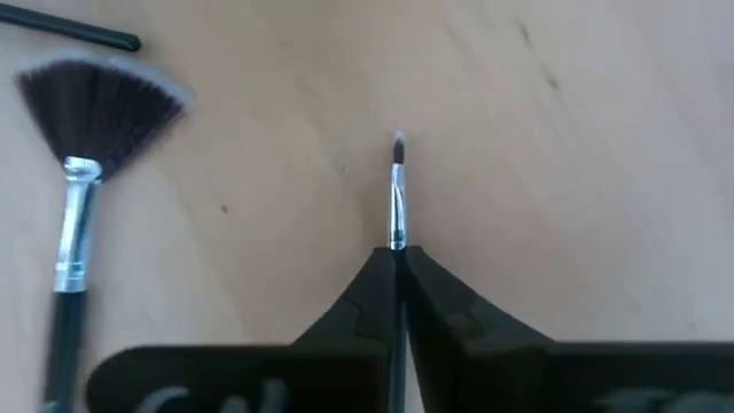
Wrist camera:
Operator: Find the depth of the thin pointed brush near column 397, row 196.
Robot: Around 11.3 centimeters.
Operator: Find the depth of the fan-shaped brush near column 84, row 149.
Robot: Around 11.5 centimeters.
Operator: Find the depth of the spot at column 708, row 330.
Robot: Around 11.3 centimeters.
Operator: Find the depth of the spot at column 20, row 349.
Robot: Around 12.1 centimeters.
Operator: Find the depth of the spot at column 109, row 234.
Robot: Around 11.7 centimeters.
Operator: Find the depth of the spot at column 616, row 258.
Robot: Around 11.3 centimeters.
